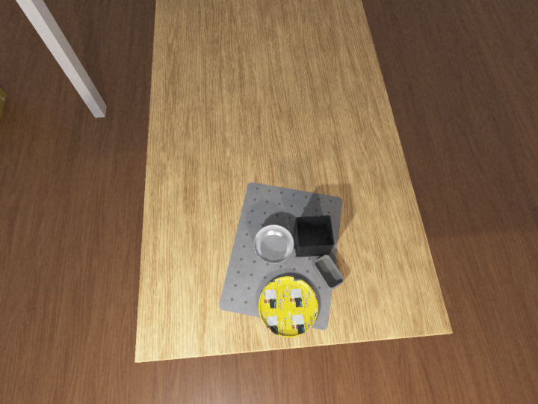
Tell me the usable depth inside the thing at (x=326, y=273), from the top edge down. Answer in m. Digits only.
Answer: 0.02
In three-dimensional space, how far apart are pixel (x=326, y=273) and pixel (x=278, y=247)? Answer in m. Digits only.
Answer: 0.15
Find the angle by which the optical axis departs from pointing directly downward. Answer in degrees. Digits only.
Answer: 25
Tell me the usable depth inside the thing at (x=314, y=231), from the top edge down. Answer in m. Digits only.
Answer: 0.08
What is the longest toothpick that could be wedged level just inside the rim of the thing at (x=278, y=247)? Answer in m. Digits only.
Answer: 0.11
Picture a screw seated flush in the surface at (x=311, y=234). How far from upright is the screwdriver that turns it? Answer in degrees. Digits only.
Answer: 0
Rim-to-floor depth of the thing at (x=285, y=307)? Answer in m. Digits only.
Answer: 0.01
